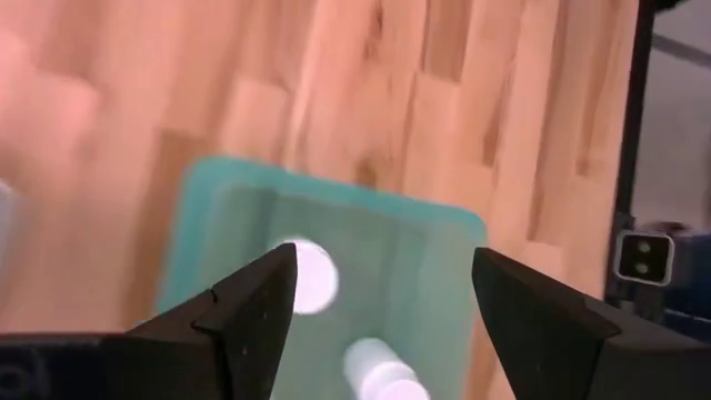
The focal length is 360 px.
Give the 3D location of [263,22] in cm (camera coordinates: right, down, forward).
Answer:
(-7.1, -13.6, 27.0)

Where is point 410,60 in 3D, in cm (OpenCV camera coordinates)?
(4.4, -11.9, 30.0)

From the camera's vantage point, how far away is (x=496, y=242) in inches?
12.33

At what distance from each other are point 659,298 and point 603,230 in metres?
0.071

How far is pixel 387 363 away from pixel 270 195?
0.471ft

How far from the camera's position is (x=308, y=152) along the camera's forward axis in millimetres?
275

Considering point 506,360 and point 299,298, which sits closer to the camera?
point 506,360

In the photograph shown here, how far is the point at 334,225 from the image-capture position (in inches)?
10.97

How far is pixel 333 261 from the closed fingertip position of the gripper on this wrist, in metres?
0.172

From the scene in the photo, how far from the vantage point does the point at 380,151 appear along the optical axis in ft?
0.950

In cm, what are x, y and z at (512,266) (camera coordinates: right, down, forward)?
(3.9, 1.6, 9.1)

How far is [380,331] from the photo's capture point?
285 mm

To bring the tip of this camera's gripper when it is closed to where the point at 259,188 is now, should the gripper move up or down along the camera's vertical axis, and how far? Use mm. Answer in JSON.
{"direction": "up", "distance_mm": 30}

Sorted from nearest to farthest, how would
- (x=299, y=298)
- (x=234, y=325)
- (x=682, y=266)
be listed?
1. (x=234, y=325)
2. (x=299, y=298)
3. (x=682, y=266)

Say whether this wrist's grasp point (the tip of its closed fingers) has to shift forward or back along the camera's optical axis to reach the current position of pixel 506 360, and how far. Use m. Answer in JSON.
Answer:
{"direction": "back", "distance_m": 0.021}

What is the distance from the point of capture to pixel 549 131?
33.5cm

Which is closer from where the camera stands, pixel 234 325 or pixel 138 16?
pixel 234 325

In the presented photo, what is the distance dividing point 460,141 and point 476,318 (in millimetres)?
152

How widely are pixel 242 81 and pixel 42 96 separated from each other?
4.96 inches

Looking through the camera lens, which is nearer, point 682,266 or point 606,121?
point 682,266

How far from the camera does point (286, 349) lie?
266 mm

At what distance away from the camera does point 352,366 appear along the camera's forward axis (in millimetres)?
258

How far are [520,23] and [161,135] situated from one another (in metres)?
0.323

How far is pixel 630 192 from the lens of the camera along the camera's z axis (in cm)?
35.4

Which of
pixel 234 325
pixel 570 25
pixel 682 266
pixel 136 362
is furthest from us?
pixel 570 25

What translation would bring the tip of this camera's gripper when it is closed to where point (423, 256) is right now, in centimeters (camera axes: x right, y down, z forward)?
(4.4, 2.4, 18.7)

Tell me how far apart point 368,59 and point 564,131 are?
201 mm
